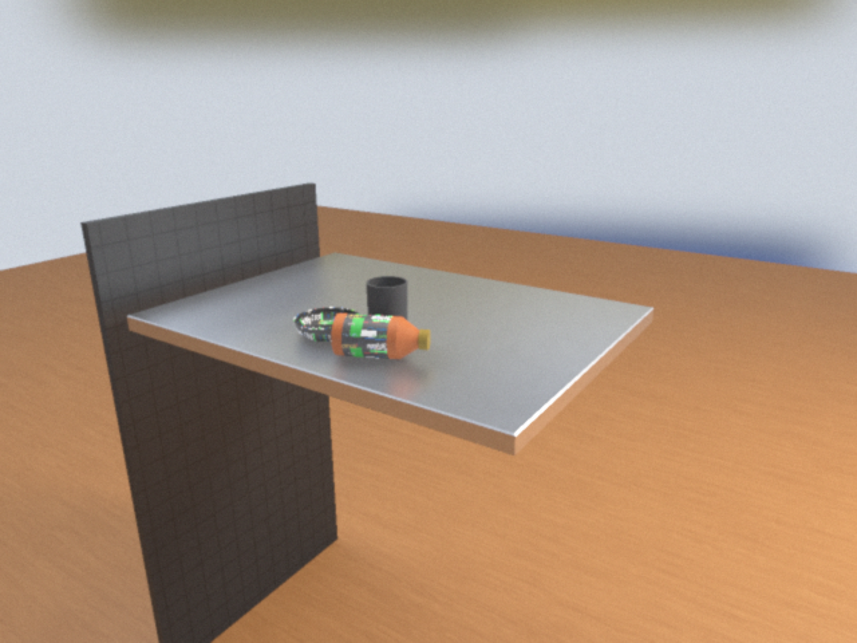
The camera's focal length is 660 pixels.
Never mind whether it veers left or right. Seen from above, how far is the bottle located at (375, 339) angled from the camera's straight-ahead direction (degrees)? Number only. 80
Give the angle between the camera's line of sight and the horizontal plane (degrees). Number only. 20
